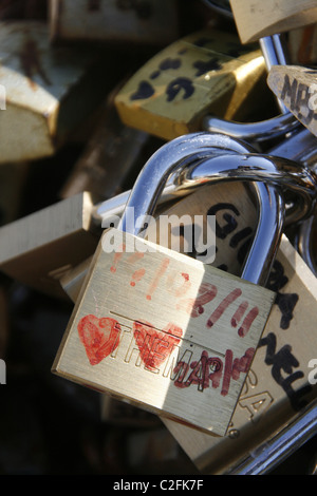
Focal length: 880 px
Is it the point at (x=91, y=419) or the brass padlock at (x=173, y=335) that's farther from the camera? point at (x=91, y=419)
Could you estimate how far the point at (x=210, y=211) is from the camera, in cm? 23.6
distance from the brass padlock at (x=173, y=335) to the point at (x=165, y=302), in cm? 0.8
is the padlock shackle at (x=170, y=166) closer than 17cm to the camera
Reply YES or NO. NO
